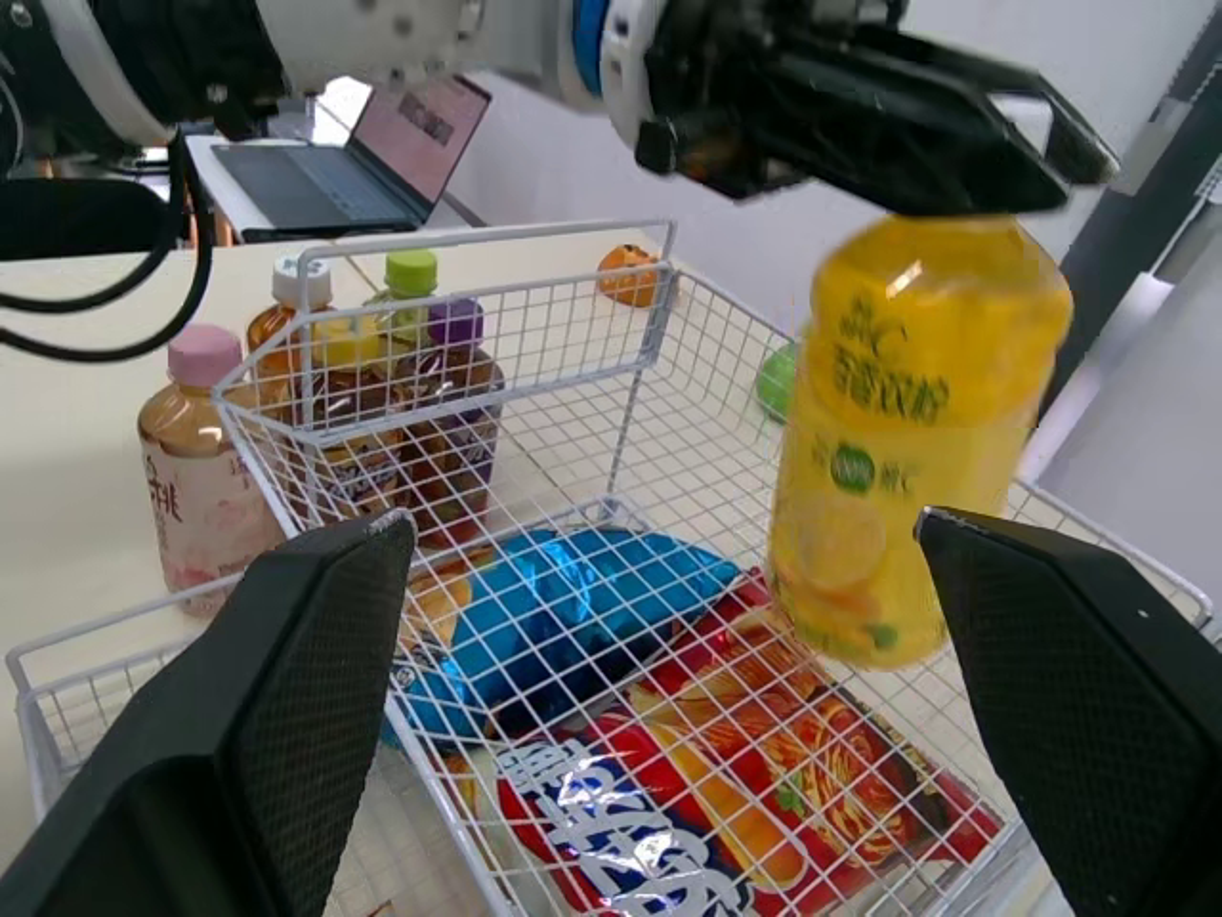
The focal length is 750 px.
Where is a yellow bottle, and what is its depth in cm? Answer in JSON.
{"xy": [944, 316], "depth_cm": 16.8}
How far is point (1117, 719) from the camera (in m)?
0.064
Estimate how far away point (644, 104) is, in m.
0.189
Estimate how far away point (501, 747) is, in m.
0.302
